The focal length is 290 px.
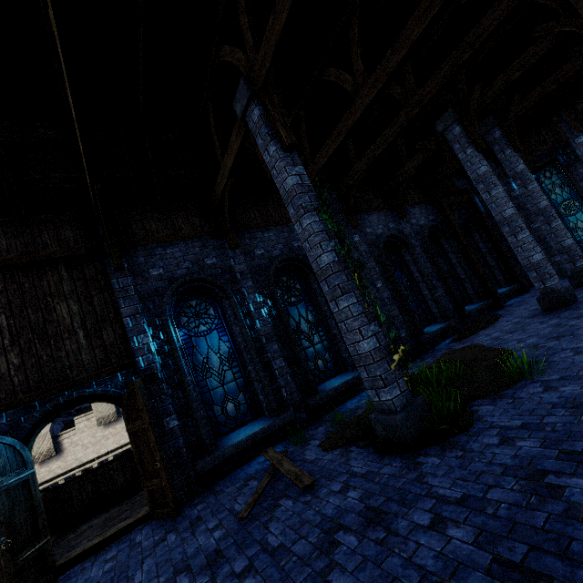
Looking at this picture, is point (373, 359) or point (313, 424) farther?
point (313, 424)

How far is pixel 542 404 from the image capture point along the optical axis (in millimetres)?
3986

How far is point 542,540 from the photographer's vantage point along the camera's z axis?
2.16 m

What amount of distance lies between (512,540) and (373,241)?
1016 centimetres

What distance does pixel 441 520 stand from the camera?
9.00 ft

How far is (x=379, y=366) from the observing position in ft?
15.1

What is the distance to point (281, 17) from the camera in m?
4.53

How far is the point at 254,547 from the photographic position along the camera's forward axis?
355 centimetres

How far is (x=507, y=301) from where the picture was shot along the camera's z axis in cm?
1429

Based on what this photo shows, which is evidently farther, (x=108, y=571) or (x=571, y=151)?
(x=571, y=151)

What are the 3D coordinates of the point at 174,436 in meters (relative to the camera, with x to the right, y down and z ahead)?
(-2.52, 3.13, 6.29)

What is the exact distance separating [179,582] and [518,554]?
3.63 metres

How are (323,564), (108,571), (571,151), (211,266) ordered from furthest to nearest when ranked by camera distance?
(571,151) → (211,266) → (108,571) → (323,564)

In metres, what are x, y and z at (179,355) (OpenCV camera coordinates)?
(-2.57, 1.48, 6.71)

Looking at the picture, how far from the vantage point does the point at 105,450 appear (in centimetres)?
2177

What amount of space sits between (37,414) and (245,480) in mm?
4139

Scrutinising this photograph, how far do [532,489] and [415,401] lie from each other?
197 centimetres

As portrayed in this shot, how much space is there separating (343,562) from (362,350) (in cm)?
262

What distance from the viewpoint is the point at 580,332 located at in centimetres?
607

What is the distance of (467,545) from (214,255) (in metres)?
7.59

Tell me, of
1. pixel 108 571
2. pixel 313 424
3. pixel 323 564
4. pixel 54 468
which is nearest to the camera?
pixel 323 564

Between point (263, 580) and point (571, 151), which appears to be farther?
point (571, 151)

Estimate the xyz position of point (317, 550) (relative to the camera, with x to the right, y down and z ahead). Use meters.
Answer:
(0.27, 2.70, 3.04)
